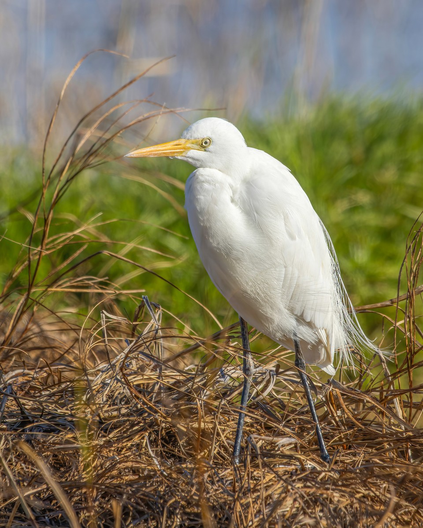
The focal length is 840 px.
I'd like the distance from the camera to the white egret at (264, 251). 907 mm
